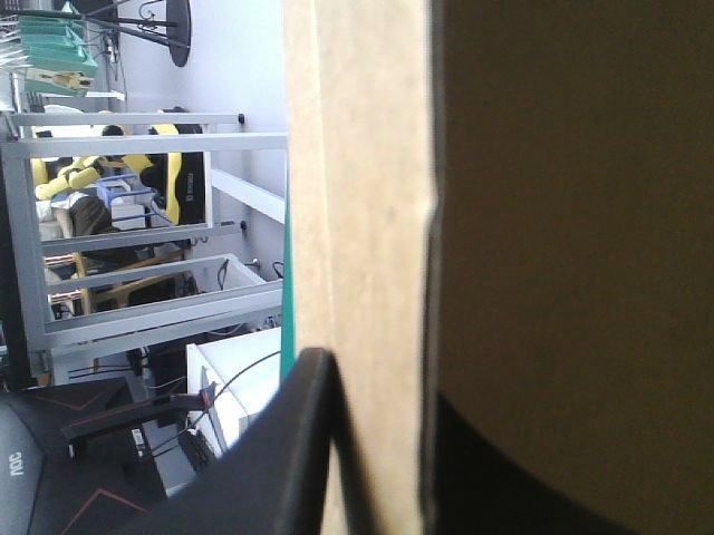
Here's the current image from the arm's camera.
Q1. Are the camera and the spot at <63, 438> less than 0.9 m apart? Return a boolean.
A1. False

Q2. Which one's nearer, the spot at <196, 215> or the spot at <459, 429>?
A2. That would be the spot at <459, 429>.

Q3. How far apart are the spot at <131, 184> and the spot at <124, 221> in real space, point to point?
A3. Estimated: 0.20 m.

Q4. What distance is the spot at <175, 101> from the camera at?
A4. Close to 3.04 m.

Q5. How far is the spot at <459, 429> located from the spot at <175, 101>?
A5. They're about 3.21 m apart.

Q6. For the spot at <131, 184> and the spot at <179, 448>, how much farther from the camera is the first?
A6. It's 1.14 m farther away.

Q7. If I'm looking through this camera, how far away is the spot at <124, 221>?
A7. That's 2.90 m.

